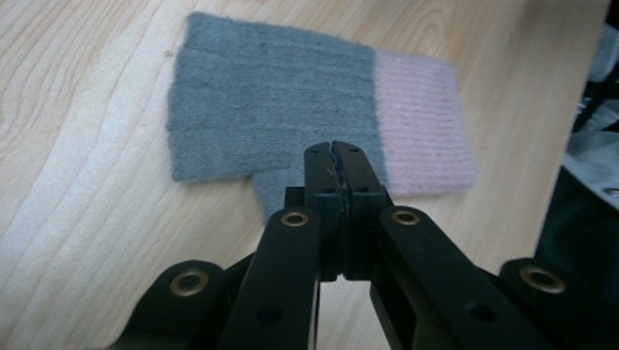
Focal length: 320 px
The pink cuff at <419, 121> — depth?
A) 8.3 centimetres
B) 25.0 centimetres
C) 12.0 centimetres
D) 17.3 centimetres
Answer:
D
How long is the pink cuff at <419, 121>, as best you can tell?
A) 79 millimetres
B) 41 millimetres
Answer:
A
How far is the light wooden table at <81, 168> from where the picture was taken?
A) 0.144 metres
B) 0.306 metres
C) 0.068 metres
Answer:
A
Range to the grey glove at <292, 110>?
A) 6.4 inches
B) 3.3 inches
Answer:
A
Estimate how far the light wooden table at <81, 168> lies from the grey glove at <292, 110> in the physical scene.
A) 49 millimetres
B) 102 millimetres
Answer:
B
